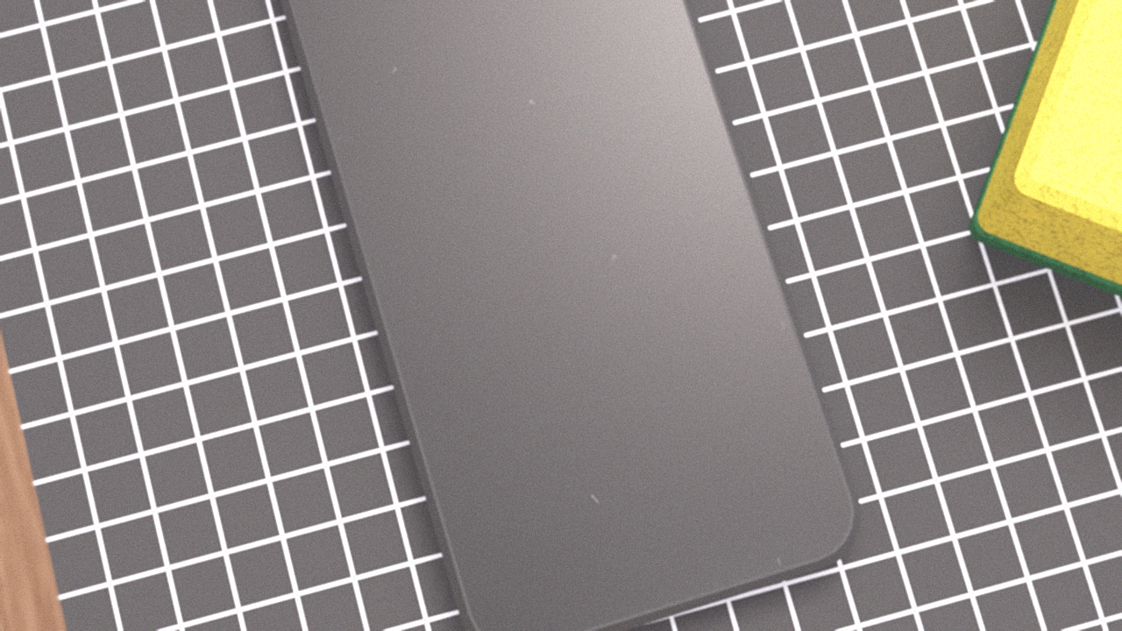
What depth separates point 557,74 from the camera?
0.31 m

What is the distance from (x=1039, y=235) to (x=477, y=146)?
9.5 cm

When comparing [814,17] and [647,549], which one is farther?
[814,17]

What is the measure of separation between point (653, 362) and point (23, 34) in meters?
0.13

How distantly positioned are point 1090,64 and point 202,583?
167 mm

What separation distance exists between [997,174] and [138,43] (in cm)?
15.0

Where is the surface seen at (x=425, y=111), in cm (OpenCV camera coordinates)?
(-2.3, -3.5, 31.3)

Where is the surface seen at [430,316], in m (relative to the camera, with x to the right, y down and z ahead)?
(-0.022, 0.000, 0.306)

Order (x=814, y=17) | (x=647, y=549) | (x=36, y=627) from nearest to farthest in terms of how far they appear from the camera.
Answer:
1. (x=647, y=549)
2. (x=814, y=17)
3. (x=36, y=627)

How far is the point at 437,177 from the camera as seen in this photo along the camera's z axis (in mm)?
311

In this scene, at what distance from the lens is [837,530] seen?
0.30m

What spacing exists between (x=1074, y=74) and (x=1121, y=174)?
0.057 feet

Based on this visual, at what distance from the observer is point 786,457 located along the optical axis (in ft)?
0.99

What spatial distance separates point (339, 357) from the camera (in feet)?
1.03

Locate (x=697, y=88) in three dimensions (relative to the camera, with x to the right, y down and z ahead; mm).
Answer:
(23, -39, 314)

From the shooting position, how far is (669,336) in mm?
306

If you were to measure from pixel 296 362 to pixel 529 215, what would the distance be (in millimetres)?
47

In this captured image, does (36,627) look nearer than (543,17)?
No

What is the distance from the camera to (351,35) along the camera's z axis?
0.32m

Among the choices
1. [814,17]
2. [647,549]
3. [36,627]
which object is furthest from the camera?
[36,627]

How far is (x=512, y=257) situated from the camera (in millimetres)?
308

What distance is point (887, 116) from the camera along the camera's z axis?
321mm

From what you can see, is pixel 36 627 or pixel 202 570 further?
pixel 36 627
